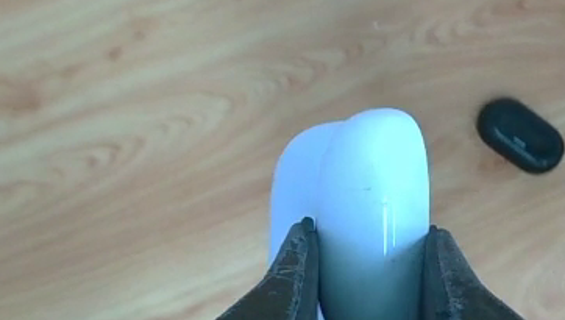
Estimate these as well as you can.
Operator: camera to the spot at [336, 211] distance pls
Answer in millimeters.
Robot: Approximately 134 mm.
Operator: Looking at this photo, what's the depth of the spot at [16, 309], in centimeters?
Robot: Approximately 49 cm.
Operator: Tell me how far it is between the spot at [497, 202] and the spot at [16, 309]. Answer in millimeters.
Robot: Approximately 341 mm.
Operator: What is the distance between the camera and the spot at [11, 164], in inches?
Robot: Approximately 20 in.
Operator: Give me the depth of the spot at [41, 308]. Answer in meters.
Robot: Approximately 0.49 m.
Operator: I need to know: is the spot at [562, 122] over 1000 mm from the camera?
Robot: No.
